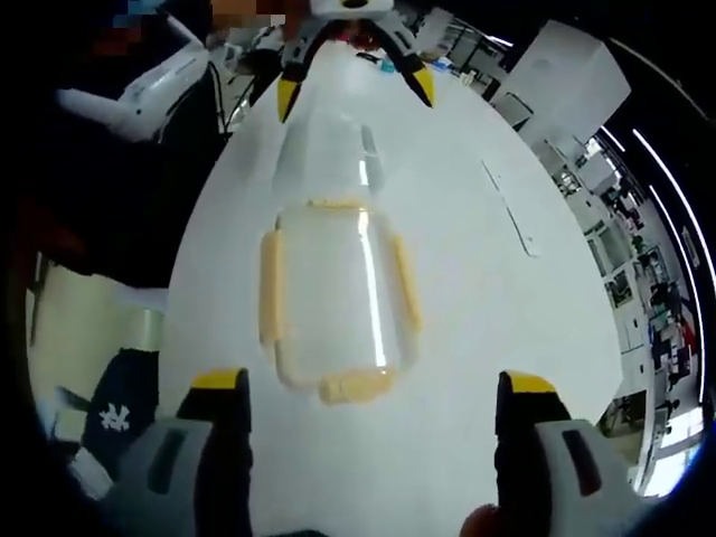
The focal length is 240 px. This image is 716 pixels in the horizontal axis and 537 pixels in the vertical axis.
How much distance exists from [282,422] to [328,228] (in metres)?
0.212

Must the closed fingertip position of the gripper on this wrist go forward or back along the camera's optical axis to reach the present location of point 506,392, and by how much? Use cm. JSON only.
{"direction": "back", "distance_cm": 4.6}

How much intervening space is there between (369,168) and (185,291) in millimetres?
308

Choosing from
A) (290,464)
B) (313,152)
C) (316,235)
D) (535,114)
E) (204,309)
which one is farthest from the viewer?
(535,114)

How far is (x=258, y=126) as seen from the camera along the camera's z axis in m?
0.322

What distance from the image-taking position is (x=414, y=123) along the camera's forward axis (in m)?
0.492

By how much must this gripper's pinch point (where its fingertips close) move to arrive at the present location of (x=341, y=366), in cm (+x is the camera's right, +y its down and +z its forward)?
(-3.8, 3.2, 7.9)

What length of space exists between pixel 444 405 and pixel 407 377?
5.7 cm

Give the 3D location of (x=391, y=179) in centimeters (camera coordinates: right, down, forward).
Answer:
(3.3, -14.6, 35.0)

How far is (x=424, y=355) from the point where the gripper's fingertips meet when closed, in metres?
0.125

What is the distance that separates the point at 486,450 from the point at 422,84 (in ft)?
1.418

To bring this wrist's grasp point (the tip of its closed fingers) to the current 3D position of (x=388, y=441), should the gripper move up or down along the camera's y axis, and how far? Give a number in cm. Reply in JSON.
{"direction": "down", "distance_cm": 10.8}

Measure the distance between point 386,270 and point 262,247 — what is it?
0.141 metres

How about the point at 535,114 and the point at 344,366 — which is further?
the point at 535,114

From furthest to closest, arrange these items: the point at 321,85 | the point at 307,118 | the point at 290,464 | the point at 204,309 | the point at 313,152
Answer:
the point at 321,85
the point at 307,118
the point at 313,152
the point at 204,309
the point at 290,464

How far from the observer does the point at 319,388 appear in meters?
0.191

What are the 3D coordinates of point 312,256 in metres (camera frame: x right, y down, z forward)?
(-0.062, -0.017, 0.248)

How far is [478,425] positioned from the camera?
0.710ft

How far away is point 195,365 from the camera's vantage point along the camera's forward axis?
160 mm

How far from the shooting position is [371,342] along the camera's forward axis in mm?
226

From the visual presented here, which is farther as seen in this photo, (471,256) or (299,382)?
(471,256)

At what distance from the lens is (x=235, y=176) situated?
0.262 m

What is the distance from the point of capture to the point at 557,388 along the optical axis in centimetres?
27.9

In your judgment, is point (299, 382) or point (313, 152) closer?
point (299, 382)

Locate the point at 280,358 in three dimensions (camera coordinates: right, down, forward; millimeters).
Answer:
(-81, 78, 192)

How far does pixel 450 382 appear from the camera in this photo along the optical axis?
0.233 m

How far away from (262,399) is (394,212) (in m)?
0.277
